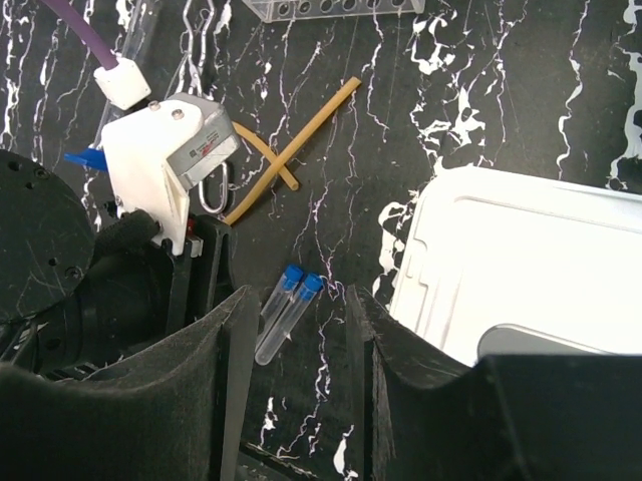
Along the optical axis, the spot at pixel (599, 178) lies beyond the spot at pixel (392, 414) by 7.7 inches.
distance from the spot at pixel (138, 319) to the spot at pixel (392, 414) is roughly 7.0 inches
Seen from the camera, the spot at pixel (401, 282) lies at a depth of 11.7 inches.
Out of the spot at pixel (138, 319) and the spot at pixel (388, 337), the one further from the camera is the spot at pixel (138, 319).
Between the spot at pixel (431, 56) and the spot at pixel (5, 338), the one more in the foreground is the spot at pixel (5, 338).
Taking depth into account, the spot at pixel (388, 337) and the spot at pixel (599, 178) are 9.1 inches apart.
